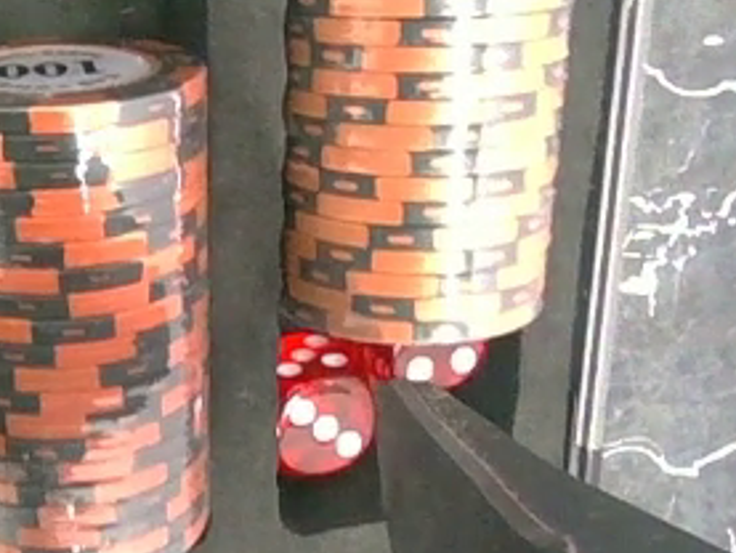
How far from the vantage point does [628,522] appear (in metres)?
0.10

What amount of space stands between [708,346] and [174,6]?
6.31 inches

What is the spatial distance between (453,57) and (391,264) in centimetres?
2.8

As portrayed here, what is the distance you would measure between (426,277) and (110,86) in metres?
0.05

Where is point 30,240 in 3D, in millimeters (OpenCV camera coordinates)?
(-40, -4, 132)

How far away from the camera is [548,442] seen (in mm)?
197

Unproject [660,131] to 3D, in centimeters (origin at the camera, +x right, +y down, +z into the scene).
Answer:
(5.8, -3.0, 24.7)

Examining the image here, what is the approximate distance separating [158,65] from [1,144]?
26 millimetres

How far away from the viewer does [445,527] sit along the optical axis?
0.12 meters

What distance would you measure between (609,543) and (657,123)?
0.17 metres

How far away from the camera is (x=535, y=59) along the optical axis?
0.15m

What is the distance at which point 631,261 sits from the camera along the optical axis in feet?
0.84

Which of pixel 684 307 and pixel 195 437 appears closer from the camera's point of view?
pixel 195 437

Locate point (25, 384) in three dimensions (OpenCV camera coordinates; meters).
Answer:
(-0.043, 0.013, 0.139)

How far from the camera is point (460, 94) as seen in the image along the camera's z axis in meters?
0.15

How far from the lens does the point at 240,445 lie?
0.17 meters

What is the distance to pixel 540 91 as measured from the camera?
153 millimetres

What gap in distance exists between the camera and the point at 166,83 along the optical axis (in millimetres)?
138

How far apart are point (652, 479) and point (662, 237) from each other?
0.196 ft

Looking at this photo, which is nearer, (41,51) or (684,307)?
(41,51)
